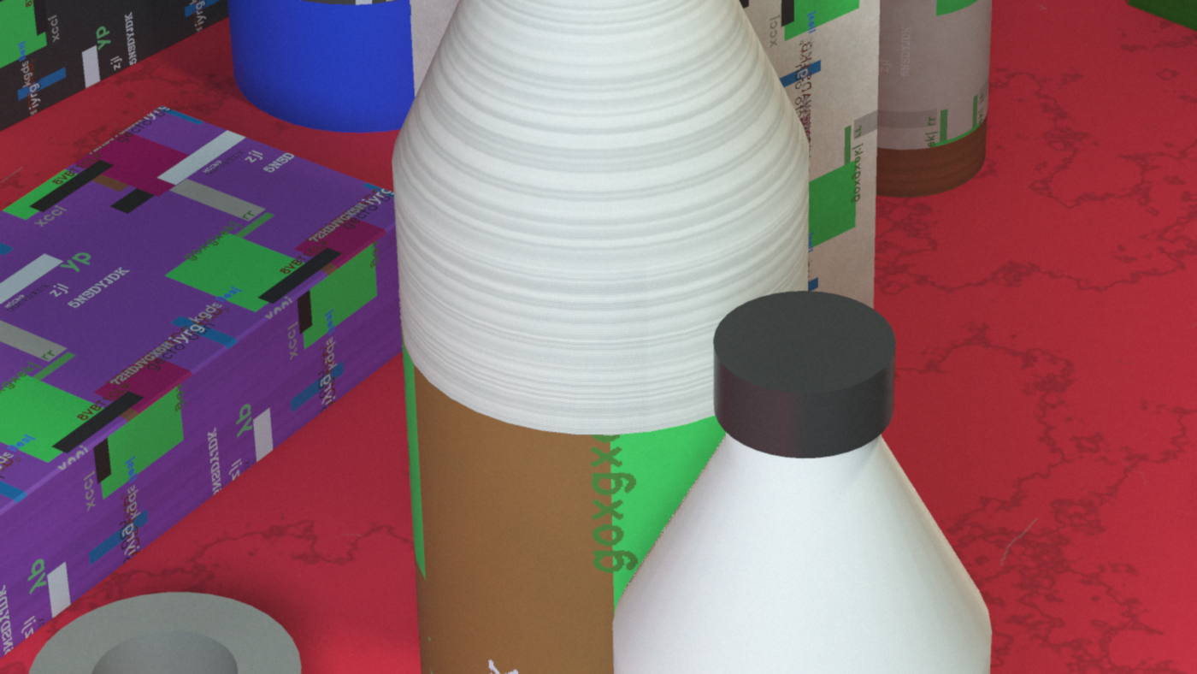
[request] What's the camera depth reading for the spot at pixel (710,91) in millimetres? Answer in JSON.
[reply] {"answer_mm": 706}
[request] How much farther than the spot at pixel (862,295) is the spot at pixel (996,67) from the camera in millimetres? Answer in JSON.
[reply] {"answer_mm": 231}
[request] What's the depth of the spot at pixel (740,201) in this frame in millimetres? Answer in JSON.
[reply] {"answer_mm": 711}
